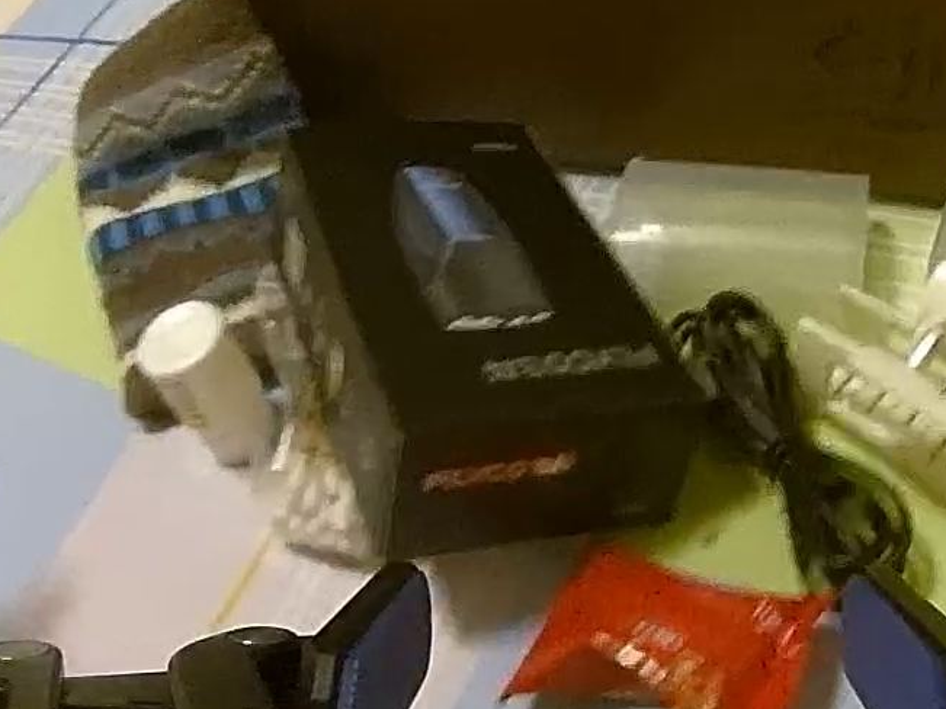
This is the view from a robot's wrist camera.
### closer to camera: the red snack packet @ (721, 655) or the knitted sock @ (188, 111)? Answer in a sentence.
Comparing the red snack packet @ (721, 655) and the knitted sock @ (188, 111), the smaller distance from the camera belongs to the red snack packet.

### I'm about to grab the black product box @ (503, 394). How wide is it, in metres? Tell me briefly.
The width of the black product box @ (503, 394) is 0.084m.

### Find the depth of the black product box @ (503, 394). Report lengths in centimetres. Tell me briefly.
The depth of the black product box @ (503, 394) is 23.6cm.

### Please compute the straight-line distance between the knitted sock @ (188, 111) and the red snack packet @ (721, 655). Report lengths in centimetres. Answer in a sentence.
Between the knitted sock @ (188, 111) and the red snack packet @ (721, 655), the distance is 24.9cm.

